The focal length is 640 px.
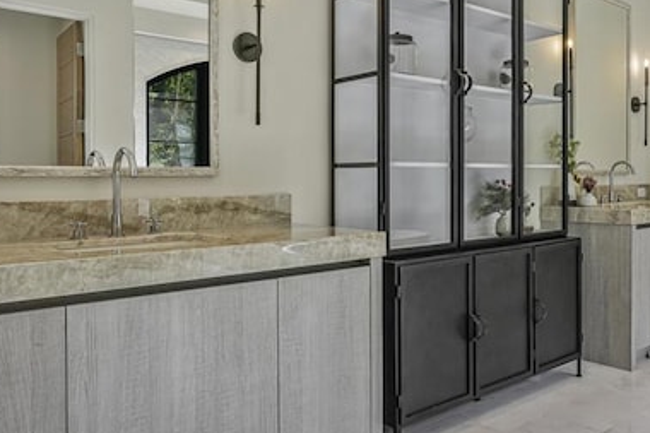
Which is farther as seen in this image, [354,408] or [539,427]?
[539,427]

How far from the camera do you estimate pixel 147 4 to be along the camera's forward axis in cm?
248

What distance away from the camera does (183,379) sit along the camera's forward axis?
1.88 meters

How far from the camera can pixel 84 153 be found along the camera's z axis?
7.78 feet

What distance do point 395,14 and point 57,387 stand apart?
2.03 meters

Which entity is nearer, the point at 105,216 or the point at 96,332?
the point at 96,332

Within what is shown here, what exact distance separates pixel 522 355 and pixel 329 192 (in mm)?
1262

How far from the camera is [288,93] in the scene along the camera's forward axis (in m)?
2.84

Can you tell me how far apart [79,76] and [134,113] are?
0.22m

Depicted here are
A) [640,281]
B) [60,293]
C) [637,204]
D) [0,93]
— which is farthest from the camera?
[637,204]

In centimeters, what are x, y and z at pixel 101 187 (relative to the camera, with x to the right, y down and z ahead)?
(-79, -11, 242)

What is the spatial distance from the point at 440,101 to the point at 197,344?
1648 mm

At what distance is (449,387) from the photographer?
2781mm

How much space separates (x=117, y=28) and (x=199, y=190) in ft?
2.21

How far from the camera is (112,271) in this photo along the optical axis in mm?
1734

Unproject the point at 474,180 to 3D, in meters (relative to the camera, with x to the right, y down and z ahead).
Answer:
(0.74, -0.18, 3.09)

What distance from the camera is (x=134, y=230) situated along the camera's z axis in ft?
7.98

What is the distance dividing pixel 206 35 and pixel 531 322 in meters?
2.04

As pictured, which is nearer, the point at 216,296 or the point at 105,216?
the point at 216,296

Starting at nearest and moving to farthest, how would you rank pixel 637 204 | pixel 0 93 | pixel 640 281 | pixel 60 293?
pixel 60 293, pixel 0 93, pixel 640 281, pixel 637 204

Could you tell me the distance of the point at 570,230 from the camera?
379 cm

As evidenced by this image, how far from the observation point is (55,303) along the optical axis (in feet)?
5.53

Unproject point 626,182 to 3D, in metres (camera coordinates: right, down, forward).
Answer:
(2.28, -0.26, 4.58)
